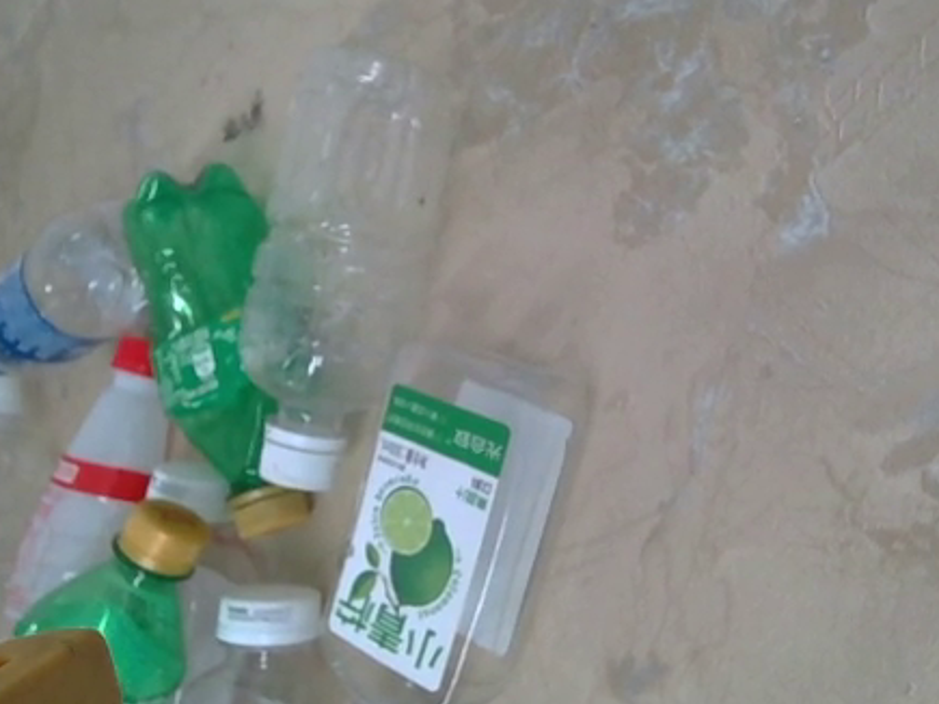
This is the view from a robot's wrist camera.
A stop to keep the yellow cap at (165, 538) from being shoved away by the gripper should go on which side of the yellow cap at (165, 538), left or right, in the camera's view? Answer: Left
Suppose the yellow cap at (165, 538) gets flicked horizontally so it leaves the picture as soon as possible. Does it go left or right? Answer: Left
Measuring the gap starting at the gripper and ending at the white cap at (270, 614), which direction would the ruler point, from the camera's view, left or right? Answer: Left
